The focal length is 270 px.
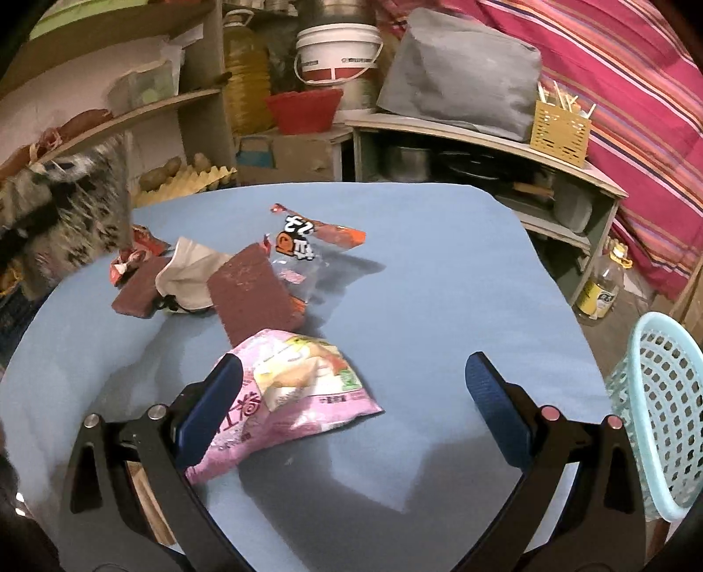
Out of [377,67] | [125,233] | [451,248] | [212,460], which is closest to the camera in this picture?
[212,460]

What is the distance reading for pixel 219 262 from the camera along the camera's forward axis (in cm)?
24.4

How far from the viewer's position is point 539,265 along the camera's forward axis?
0.246m

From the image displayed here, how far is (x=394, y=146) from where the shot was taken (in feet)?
2.373

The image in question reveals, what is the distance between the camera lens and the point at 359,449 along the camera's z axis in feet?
0.431

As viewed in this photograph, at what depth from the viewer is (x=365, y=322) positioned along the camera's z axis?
0.203 metres

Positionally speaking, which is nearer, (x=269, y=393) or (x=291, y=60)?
(x=269, y=393)

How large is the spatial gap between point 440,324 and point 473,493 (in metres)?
0.126

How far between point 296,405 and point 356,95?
0.919 m

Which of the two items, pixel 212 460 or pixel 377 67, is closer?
pixel 212 460

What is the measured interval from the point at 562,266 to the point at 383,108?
807 mm

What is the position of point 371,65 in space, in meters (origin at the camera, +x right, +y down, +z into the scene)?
(0.067, -0.711, 0.691)

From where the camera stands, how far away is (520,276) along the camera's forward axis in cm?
23.3

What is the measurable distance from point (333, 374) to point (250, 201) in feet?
1.032

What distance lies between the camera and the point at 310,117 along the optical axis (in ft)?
2.089

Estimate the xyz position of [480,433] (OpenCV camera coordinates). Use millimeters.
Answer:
(78, 92, 131)

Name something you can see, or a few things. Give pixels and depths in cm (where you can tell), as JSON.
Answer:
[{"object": "pink packet", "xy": [286, 396], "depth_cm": 12.9}, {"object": "red wrapper", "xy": [131, 260], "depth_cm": 25.2}, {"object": "striped pink cloth", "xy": [636, 88]}, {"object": "white bucket", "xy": [338, 53], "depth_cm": 63.7}, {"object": "clear wrapper", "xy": [303, 251]}, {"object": "basket", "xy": [659, 417]}]

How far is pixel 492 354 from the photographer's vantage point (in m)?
0.173
